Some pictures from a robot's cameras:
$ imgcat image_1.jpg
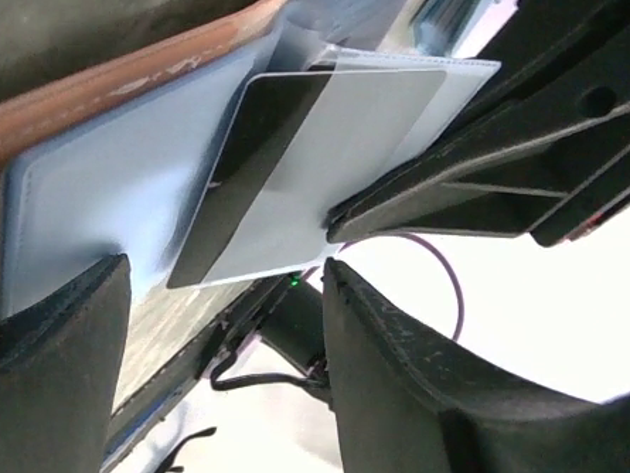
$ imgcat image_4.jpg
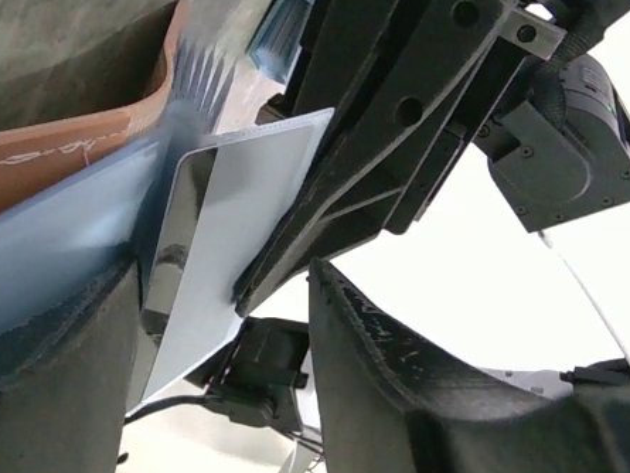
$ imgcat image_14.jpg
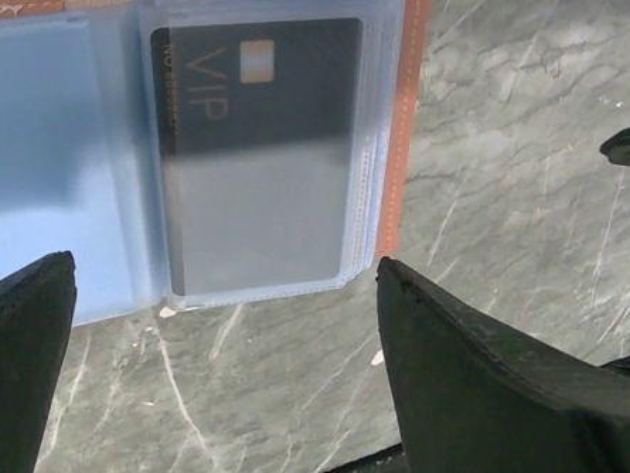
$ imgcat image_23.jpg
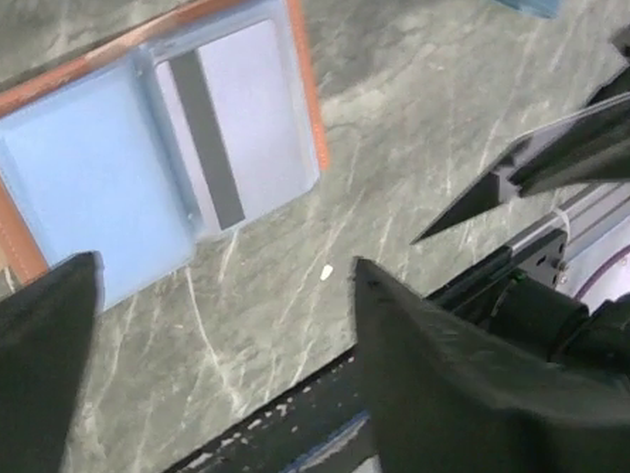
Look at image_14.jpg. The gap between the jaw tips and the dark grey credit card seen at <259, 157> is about 1.4 inches.
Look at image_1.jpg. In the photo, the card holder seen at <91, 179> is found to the left of the gripper.
